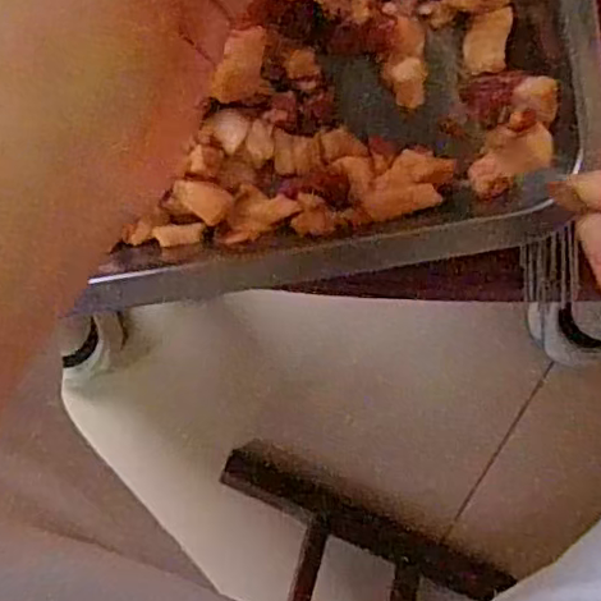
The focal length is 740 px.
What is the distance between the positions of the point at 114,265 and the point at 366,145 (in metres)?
0.118

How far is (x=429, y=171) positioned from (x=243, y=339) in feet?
1.576

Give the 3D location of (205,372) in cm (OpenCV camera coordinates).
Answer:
(-9.7, 7.2, 75.4)

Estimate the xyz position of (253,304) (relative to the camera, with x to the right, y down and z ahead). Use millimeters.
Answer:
(-48, 4, 755)

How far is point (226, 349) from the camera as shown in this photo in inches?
29.78

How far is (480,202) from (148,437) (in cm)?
52.5

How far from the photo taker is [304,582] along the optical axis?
0.711 m

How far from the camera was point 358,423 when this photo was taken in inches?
30.77

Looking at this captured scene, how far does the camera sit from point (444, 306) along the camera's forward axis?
2.551 feet

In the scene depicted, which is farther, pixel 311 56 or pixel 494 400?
pixel 494 400

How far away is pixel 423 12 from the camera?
0.295 metres

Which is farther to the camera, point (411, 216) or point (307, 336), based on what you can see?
point (307, 336)

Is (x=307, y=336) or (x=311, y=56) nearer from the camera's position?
(x=311, y=56)

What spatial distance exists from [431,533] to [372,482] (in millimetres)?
77

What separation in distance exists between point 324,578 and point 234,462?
0.468 ft

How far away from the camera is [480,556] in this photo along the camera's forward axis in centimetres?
76.9

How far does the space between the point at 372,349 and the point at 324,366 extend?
0.054m

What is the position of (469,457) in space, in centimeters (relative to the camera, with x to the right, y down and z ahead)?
(17.5, 16.0, 78.2)

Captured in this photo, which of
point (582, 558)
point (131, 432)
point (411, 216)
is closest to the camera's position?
point (411, 216)

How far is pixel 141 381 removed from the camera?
0.740 meters

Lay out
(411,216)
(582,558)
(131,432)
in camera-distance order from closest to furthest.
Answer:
(411,216) → (582,558) → (131,432)

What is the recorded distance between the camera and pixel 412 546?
77.3cm

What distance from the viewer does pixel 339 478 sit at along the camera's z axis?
77.7 cm
